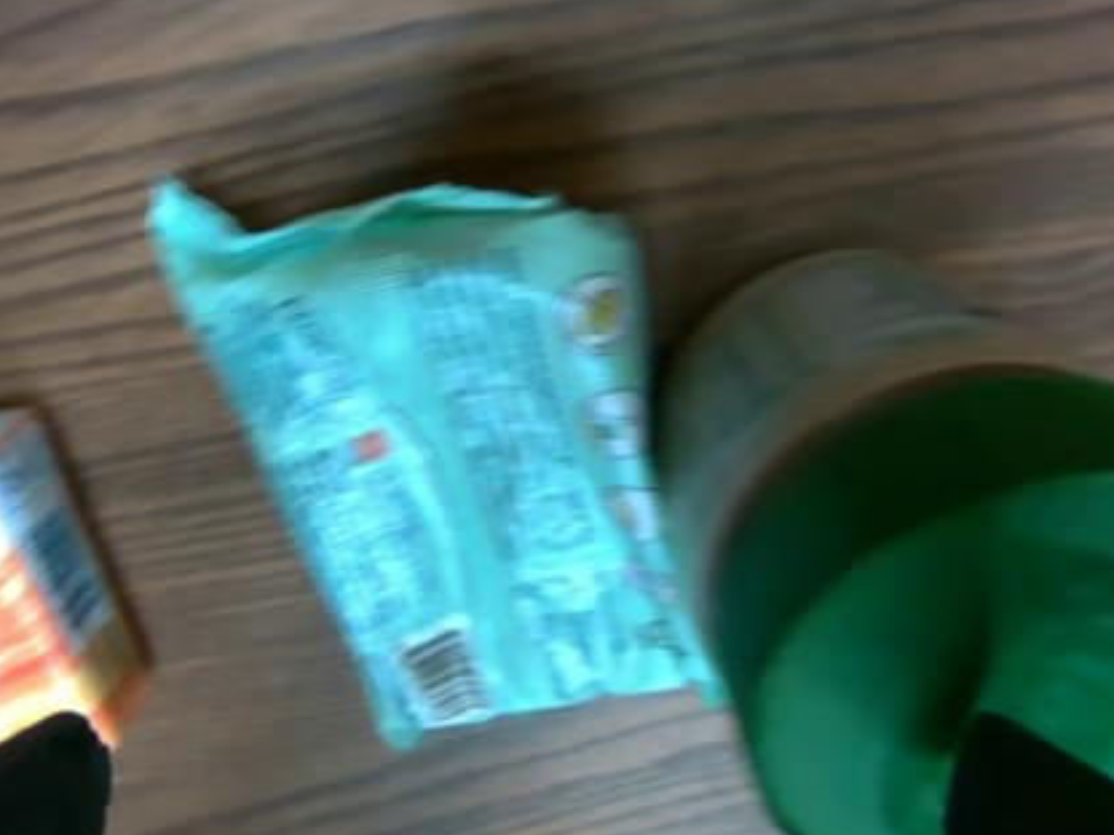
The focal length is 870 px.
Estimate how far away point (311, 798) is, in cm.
22.4
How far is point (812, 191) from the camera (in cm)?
15.0
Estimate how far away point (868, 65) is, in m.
0.140
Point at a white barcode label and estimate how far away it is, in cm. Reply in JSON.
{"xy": [440, 667], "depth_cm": 17.7}
